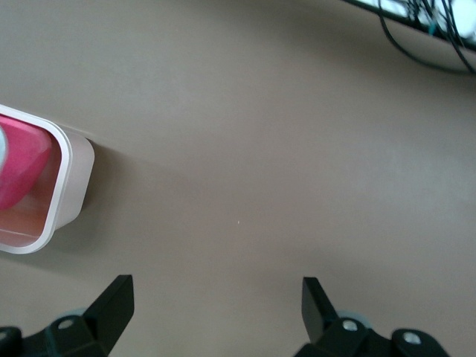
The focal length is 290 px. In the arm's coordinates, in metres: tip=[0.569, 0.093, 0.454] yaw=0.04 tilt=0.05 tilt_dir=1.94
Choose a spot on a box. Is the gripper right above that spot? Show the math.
Box: pixel (63, 186)
Where the gripper would land: (236, 193)
Error right in the image ≈ -0.284 m
Error up in the image ≈ 0.033 m
Image right, in the arm's axes = (cos(yaw), sin(yaw)) = (cos(0.04), sin(0.04)) = (0.999, 0.040)
Image up, in the arm's axes = (-sin(yaw), cos(yaw)) = (-0.040, 0.999)
Move = error right × image right + error up × image up = -0.284 × (0.999, 0.040) + 0.033 × (-0.040, 0.999) = (-0.285, 0.022) m
Target = tip + move = (0.569, 0.093) + (-0.285, 0.022) = (0.284, 0.115) m
Length of the move = √((-0.285)² + 0.022²) = 0.286 m
Lined up (within 0.02 m)? 0.286 ≥ 0.02, so no
